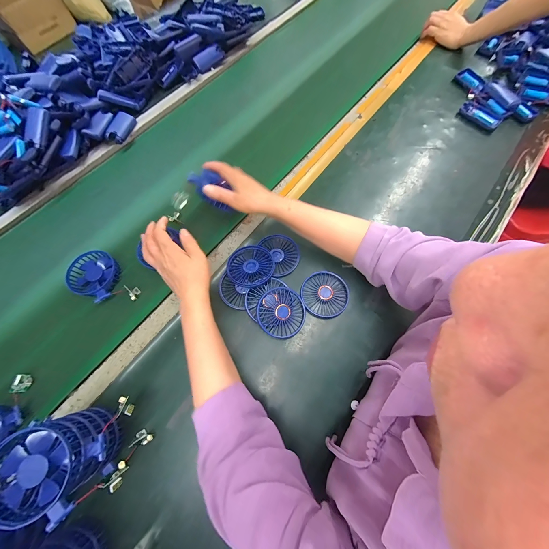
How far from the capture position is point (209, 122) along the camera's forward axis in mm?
622

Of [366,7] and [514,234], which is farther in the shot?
[366,7]

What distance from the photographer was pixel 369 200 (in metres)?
0.530

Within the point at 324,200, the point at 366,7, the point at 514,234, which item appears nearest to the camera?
the point at 324,200

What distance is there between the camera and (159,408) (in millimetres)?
400

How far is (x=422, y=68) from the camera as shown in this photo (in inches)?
26.61

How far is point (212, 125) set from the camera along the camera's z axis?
0.628 metres

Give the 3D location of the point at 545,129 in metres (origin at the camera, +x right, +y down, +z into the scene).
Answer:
(0.648, -0.347, 0.582)

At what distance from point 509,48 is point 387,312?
81.8 centimetres

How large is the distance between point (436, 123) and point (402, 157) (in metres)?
0.142

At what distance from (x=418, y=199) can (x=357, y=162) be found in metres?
0.159

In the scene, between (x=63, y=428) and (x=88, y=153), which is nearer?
(x=63, y=428)

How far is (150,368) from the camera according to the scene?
0.415m

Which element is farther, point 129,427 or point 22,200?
point 22,200

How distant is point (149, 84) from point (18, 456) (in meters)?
0.797

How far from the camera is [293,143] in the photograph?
0.800 meters

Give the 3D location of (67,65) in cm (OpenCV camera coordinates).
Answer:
(-49.4, -49.8, 57.9)

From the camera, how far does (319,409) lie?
386 millimetres

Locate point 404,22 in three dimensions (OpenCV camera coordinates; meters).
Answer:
(0.505, -0.977, 0.942)

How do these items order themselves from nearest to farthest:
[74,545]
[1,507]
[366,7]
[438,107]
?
1. [1,507]
2. [74,545]
3. [438,107]
4. [366,7]

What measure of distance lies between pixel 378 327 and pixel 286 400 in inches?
7.99

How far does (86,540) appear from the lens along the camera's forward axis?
0.308 meters

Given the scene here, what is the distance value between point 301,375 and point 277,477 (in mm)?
181
